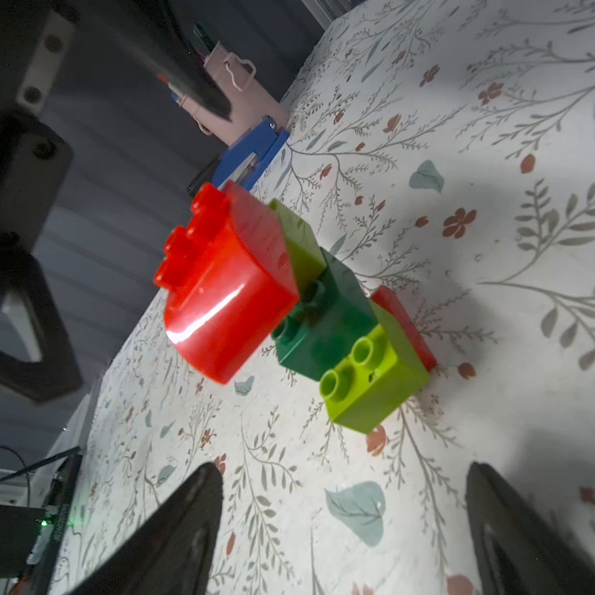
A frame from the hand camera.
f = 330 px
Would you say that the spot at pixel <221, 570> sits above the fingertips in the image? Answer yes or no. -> no
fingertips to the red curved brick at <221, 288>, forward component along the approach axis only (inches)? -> 0.3 inches
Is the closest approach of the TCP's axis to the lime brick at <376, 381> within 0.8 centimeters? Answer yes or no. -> no
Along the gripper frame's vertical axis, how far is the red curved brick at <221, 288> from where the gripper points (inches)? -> up by 2.1 inches
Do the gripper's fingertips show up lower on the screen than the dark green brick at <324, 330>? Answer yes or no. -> yes
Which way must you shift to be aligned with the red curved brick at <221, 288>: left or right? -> left
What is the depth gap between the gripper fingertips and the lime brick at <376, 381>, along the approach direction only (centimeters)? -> 1.9 centimeters
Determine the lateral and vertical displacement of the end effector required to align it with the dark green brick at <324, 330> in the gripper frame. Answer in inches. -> left by 0.3 inches and up by 1.1 inches
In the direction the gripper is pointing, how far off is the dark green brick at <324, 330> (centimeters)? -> 3.2 centimeters
